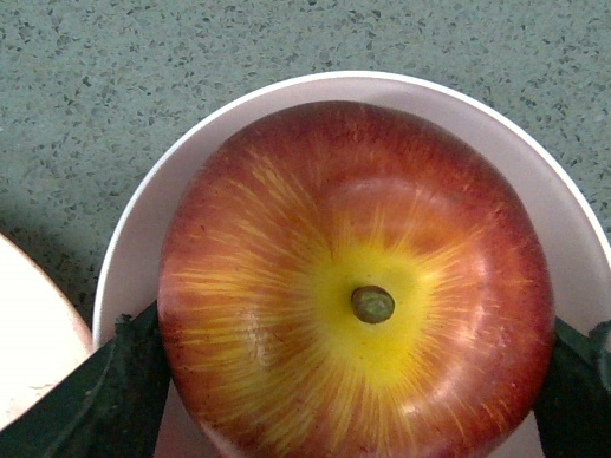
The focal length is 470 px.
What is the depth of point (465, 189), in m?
0.078
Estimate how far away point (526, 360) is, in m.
0.077
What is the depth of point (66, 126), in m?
0.158
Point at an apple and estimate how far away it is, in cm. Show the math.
Position in the image: (356, 316)
Edges: (158, 303), (552, 303)
Apparent size = 552 − 158 = 394 px
Real size ≈ 6.7 cm
Distance = focal length × real size / apparent size = 470 × 6.7 / 394 = 8.0 cm
